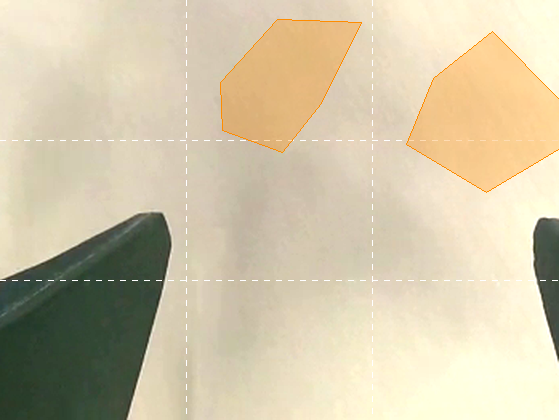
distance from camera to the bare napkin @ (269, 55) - 205 mm
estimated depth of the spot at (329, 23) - 201 mm
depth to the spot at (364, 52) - 201 mm
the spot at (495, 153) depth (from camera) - 201 mm
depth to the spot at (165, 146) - 215 mm
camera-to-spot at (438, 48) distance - 198 mm
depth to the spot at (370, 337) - 218 mm
